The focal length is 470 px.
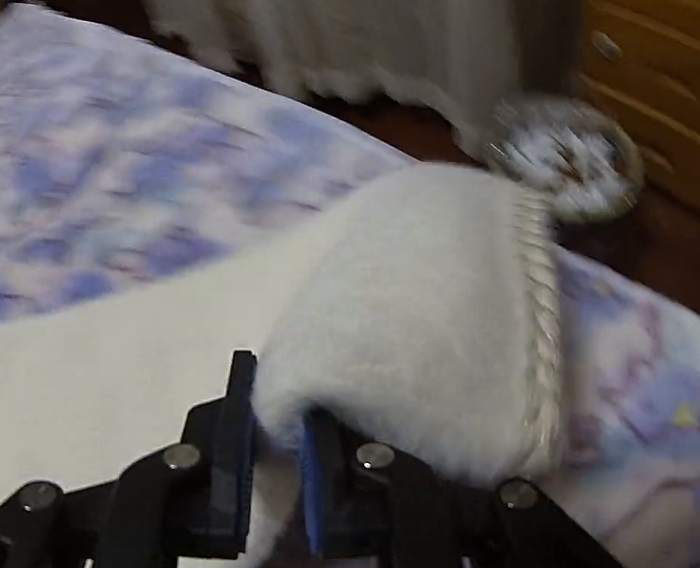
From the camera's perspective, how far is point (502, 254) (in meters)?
0.161

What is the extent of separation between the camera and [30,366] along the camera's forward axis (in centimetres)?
23.0

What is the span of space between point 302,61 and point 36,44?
23.82 inches

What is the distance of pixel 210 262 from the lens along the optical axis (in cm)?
25.2

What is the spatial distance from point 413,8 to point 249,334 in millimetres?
771

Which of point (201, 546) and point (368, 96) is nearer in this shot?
point (201, 546)

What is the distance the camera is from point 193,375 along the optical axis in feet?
0.679

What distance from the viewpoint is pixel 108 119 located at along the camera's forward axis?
35.4cm

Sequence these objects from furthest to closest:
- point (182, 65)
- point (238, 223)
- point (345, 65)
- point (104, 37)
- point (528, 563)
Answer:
1. point (345, 65)
2. point (104, 37)
3. point (182, 65)
4. point (238, 223)
5. point (528, 563)

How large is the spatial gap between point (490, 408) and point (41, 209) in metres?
0.362

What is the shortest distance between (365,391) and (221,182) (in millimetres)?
212

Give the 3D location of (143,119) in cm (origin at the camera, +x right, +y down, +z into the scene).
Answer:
(-16.6, -13.4, 33.9)

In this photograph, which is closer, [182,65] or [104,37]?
[182,65]

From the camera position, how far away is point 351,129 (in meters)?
0.286

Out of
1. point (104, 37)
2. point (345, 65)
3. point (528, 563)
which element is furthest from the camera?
point (345, 65)

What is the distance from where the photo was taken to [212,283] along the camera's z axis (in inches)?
9.10

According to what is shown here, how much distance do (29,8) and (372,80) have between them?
2.832 feet

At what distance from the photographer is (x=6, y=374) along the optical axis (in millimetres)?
229

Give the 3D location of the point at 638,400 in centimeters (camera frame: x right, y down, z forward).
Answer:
(12.1, 5.0, 16.5)

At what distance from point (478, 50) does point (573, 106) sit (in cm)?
18.8

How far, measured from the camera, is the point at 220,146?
0.985 ft

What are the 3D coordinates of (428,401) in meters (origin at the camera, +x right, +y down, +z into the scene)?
(0.021, 0.030, 0.118)

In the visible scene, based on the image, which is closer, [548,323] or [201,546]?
[201,546]
